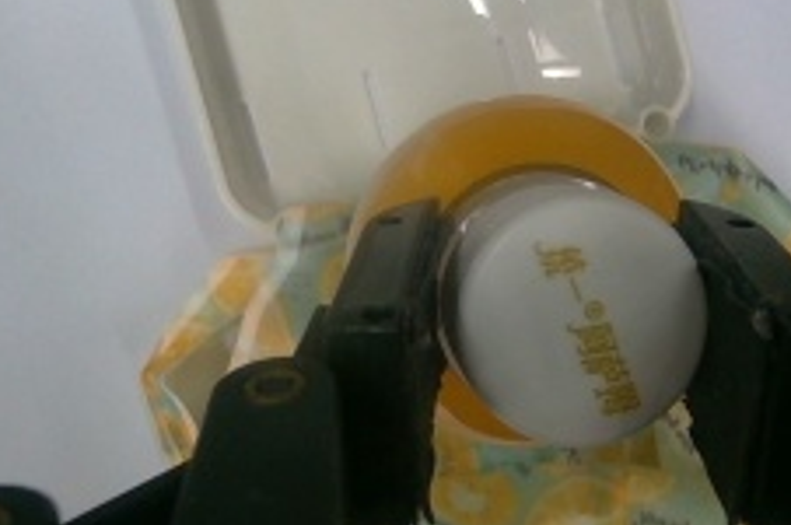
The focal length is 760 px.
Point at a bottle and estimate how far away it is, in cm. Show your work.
Location: (572, 313)
Edges: (446, 308), (705, 308)
Span in the image = 705 - 446 = 259 px
Real span ≈ 3.1 cm
Depth = focal length * real span / span in the image = 760 * 3.1 / 259 = 9.1 cm
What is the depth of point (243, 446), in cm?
6.3
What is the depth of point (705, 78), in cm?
37.6
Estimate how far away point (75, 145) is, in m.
0.32
